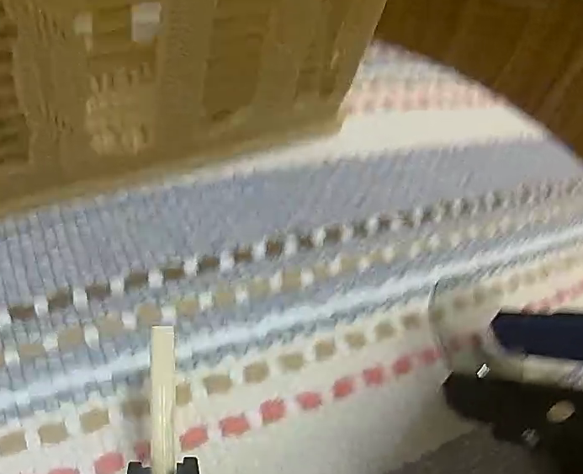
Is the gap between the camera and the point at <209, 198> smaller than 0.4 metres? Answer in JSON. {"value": true}
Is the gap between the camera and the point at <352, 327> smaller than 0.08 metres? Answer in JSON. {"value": false}
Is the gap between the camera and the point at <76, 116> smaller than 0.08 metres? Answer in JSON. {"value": false}
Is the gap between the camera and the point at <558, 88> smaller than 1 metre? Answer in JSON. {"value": true}
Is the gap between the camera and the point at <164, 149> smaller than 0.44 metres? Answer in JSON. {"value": true}
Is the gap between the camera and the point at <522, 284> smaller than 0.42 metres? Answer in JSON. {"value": true}
